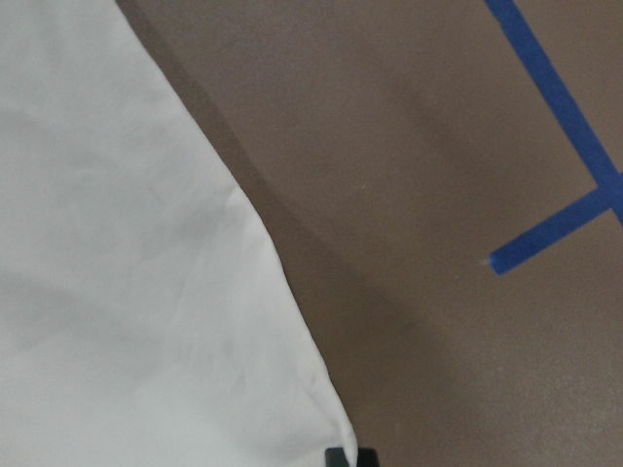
Depth to the spot at pixel (x=33, y=366), please.
A. 39.1 centimetres
B. 19.1 centimetres
=> B
Depth to the spot at pixel (x=253, y=206), please.
A. 10.3 centimetres
B. 18.9 centimetres
=> B
Depth to the spot at pixel (x=233, y=429), please.
A. 18.0 centimetres
B. 6.8 centimetres
C. 11.1 centimetres
D. 29.3 centimetres
=> A
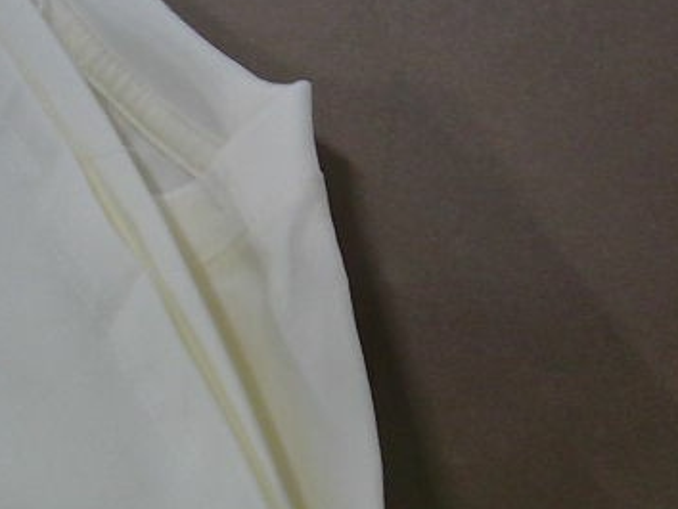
Depth to the spot at pixel (x=437, y=134), please.
A. 20.2 centimetres
B. 36.5 centimetres
C. 65.9 centimetres
=> A
Depth to the spot at pixel (x=16, y=29), please.
A. 36.8 centimetres
B. 16.0 centimetres
C. 24.3 centimetres
D. 10.6 centimetres
=> C
Depth to the spot at pixel (x=54, y=330), please.
A. 22.8 centimetres
B. 5.9 centimetres
C. 11.6 centimetres
D. 44.6 centimetres
=> A
